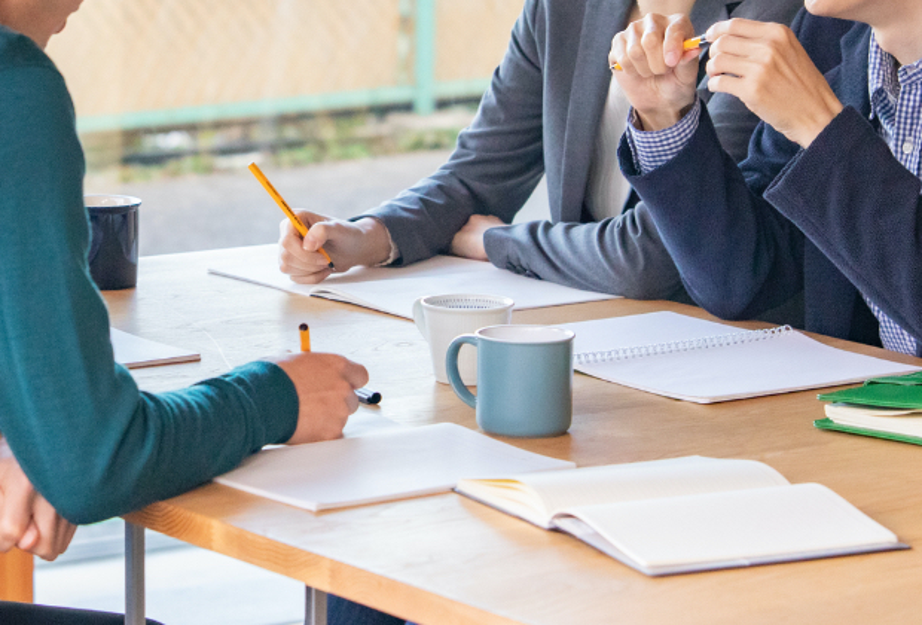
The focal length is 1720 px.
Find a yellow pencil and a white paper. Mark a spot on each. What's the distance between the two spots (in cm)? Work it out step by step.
Yellow pencil: at (286, 209), depth ≈ 183.4 cm
White paper: at (411, 284), depth ≈ 185.7 cm
Gap across the image ≈ 15.5 cm
Depth gap = 185.7 − 183.4 = 2.3 cm
Distance = √(gap across the image² + depth gap²) = √(15.5² + 2.3²) = 15.7 cm
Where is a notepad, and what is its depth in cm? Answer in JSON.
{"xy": [689, 515], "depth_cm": 119.0}
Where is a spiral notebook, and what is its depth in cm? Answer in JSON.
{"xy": [714, 357], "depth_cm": 157.0}
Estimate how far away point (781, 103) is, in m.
1.610
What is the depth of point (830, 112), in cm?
160.4
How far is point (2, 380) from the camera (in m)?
1.202
